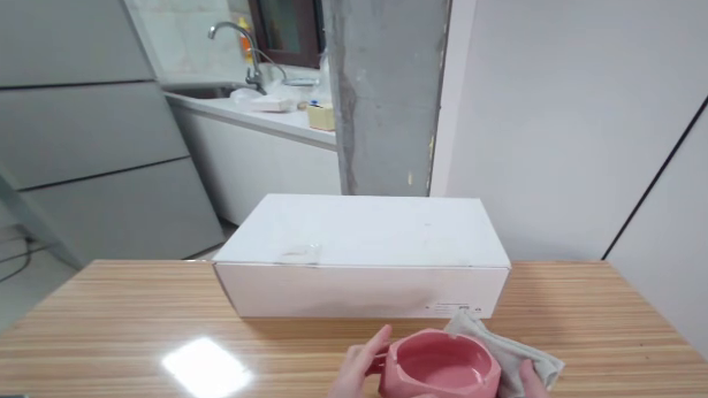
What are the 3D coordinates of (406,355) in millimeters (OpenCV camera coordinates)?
(52, 214, 334)

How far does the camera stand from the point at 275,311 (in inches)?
18.43

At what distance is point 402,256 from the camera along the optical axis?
420 mm

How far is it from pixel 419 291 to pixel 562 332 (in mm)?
215

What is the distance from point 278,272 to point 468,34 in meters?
0.56

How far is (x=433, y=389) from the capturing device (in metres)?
0.25

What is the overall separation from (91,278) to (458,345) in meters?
0.56

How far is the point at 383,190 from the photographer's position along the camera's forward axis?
0.86 m

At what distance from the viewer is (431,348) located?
331 mm

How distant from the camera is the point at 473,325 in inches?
13.03

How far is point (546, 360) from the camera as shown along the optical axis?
279 mm

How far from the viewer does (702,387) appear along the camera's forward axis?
29.8 centimetres

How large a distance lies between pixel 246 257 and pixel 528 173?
1.661ft

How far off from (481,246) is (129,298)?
501mm

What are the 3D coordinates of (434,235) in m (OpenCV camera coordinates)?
(0.109, 0.067, 0.468)

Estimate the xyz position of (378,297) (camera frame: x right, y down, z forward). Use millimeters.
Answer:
(31, 164, 432)

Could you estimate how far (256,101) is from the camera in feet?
4.37

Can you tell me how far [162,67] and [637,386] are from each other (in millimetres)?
2936
